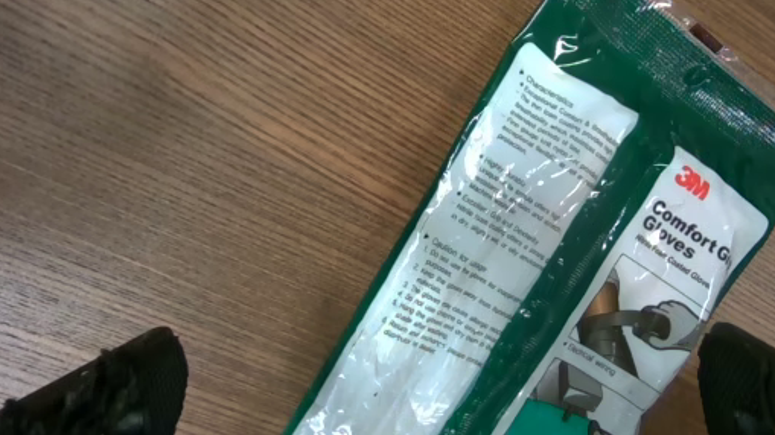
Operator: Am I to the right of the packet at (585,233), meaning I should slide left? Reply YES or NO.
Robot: NO
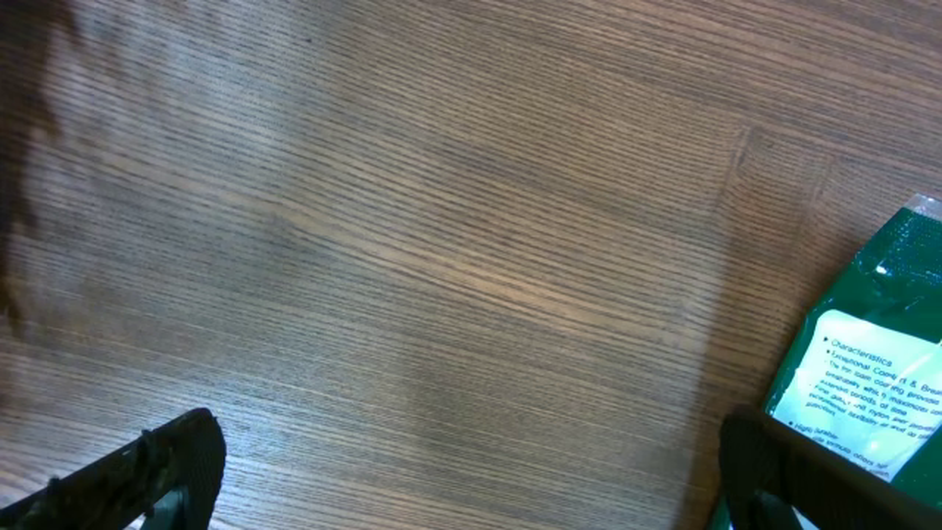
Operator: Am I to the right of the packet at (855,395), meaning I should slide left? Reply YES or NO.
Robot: NO
